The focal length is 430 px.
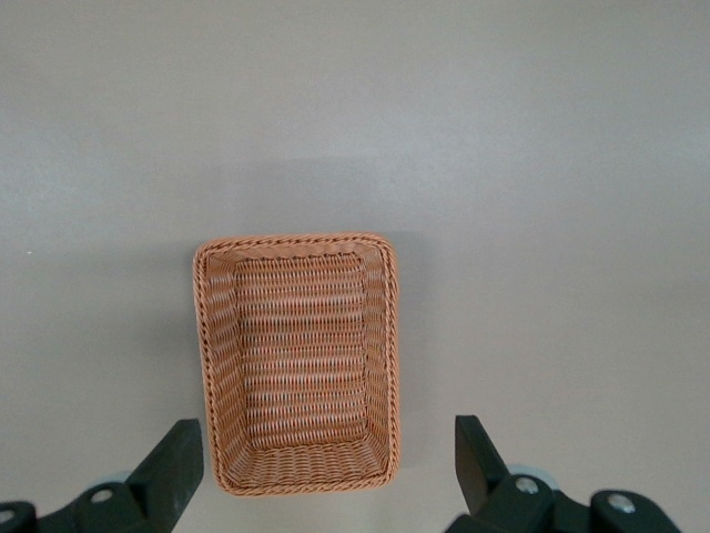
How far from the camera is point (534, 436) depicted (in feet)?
2.051

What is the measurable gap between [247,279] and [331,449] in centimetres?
26.8

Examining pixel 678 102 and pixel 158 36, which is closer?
pixel 158 36

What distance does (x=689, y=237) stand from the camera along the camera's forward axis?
23.11 inches

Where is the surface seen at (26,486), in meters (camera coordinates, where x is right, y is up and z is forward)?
(-0.462, -0.305, 0.595)

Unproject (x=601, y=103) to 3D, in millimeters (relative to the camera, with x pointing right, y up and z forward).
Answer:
(318, 214, 553)

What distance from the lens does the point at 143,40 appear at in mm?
516

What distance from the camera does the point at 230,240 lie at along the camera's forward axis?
0.522m

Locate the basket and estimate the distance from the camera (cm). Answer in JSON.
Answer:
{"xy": [298, 362], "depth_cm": 58.9}

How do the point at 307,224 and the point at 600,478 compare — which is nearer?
the point at 307,224

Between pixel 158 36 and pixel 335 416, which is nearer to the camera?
pixel 158 36

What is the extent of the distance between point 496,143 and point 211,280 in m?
0.403

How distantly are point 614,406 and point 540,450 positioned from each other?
0.408ft

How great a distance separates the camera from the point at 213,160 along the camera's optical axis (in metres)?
0.543

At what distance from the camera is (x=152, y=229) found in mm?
552

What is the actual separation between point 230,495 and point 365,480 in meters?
0.201

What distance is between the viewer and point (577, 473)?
638 millimetres

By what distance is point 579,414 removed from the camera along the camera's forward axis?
62.3cm
